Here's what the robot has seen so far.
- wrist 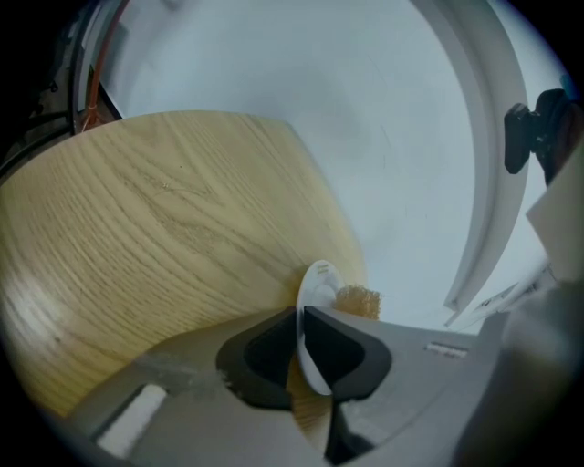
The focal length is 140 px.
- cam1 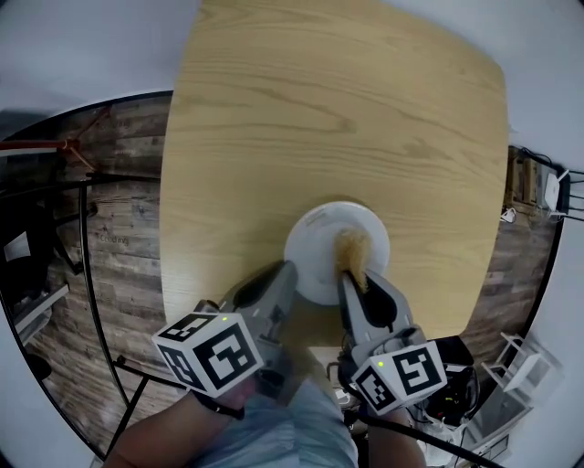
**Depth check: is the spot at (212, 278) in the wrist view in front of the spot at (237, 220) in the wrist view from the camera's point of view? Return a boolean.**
True

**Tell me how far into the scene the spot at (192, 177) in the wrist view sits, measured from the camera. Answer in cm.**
7.9

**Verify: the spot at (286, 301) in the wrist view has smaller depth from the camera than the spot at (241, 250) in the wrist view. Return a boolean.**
False

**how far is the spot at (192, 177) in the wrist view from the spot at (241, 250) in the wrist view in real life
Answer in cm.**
6.4

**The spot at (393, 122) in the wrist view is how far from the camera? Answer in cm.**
27.0

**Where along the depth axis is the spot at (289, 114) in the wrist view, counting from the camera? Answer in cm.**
32.4

